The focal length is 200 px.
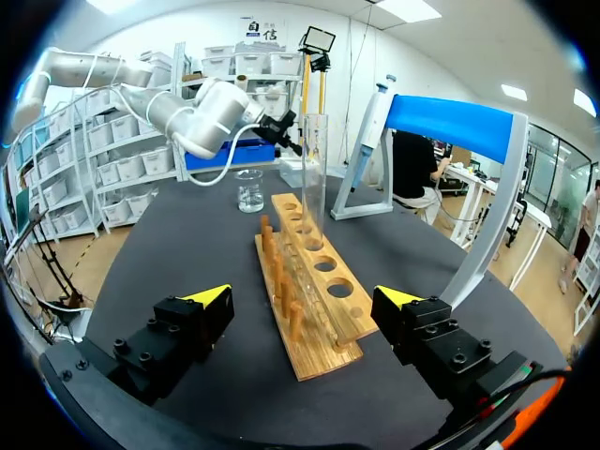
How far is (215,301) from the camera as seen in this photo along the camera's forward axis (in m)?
0.082

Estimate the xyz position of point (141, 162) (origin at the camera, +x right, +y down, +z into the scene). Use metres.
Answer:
(-1.602, -0.552, 1.396)

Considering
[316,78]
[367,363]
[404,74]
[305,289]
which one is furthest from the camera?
[404,74]

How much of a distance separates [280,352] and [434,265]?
0.932ft

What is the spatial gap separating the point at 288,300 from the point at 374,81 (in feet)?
10.091

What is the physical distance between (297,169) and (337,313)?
18.35 inches

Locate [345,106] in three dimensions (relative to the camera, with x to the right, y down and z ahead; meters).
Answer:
(0.546, -1.482, 2.271)

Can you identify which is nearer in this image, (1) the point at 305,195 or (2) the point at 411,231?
(1) the point at 305,195

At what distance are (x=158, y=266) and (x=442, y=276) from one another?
47.4cm

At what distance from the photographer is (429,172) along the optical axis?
1336mm

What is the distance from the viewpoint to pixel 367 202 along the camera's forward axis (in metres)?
0.499

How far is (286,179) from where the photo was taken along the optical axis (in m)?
0.603

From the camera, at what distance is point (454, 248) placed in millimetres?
325

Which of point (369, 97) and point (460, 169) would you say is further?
point (369, 97)

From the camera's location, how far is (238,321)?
0.200m

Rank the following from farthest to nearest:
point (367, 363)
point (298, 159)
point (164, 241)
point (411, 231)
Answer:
point (298, 159)
point (411, 231)
point (164, 241)
point (367, 363)

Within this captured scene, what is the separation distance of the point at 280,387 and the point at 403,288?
209 millimetres

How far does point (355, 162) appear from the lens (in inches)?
14.12

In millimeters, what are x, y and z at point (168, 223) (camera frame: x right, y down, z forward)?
(-310, 11, 375)

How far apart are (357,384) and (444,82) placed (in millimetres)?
4740

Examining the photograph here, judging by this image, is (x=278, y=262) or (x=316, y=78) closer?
(x=278, y=262)

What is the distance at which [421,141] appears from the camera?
4.108ft

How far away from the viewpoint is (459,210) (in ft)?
7.764
